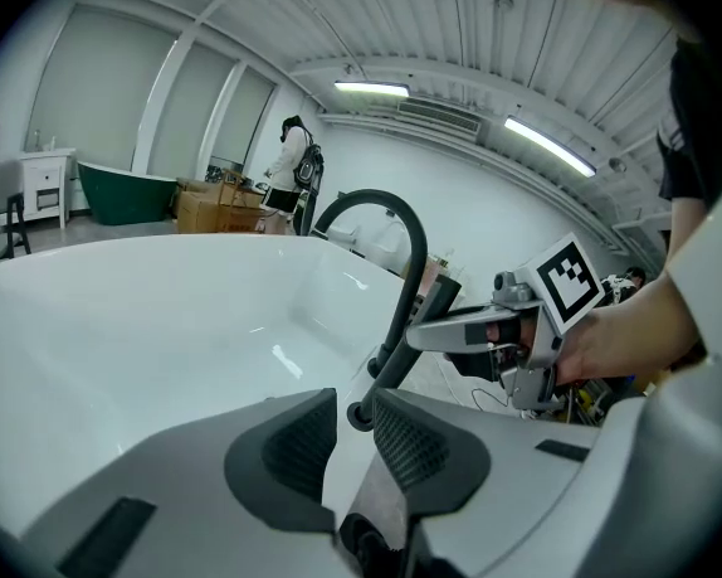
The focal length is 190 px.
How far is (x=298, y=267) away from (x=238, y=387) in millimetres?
689

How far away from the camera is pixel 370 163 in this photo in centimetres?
351.3

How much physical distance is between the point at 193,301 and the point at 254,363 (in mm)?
367

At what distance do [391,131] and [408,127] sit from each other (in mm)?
659

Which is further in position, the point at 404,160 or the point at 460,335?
the point at 404,160

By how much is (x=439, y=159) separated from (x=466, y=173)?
1.801ft

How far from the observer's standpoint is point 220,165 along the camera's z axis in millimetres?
2545

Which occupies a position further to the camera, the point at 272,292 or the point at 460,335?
the point at 272,292

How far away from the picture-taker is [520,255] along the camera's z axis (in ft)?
9.142

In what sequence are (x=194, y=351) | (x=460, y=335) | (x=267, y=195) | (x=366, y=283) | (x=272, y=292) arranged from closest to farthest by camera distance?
1. (x=460, y=335)
2. (x=194, y=351)
3. (x=272, y=292)
4. (x=366, y=283)
5. (x=267, y=195)

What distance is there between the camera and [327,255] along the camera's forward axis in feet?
3.864

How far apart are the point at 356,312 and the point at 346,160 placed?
393.6cm

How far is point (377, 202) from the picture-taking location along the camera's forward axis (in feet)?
0.963

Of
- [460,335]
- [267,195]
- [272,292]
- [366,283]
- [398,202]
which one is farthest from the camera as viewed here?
[267,195]

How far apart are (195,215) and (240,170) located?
225.8 centimetres

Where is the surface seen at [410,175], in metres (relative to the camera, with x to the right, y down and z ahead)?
(0.955, -2.159, 3.281)

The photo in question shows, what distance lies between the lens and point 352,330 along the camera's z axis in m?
1.072

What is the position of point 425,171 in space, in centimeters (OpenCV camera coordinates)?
(122.1, -219.2, 316.6)

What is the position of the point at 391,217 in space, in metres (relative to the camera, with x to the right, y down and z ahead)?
(0.605, -1.400, 3.569)

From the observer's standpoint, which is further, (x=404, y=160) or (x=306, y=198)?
(x=404, y=160)

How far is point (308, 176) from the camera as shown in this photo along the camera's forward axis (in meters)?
1.448

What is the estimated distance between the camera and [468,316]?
17.1 centimetres

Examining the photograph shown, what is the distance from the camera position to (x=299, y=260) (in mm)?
1050
